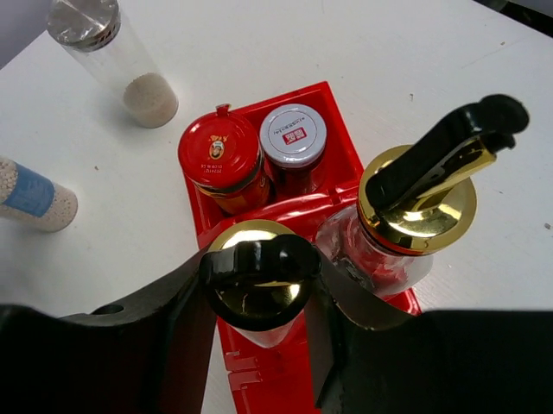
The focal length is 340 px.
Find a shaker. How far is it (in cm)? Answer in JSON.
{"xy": [92, 29], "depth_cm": 29.8}
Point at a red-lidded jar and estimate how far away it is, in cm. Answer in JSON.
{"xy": [219, 148], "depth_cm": 26.5}
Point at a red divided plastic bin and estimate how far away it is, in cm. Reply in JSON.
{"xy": [270, 379], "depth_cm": 30.4}
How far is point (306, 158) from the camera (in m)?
0.301
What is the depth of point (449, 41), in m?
0.428
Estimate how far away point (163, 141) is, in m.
0.433
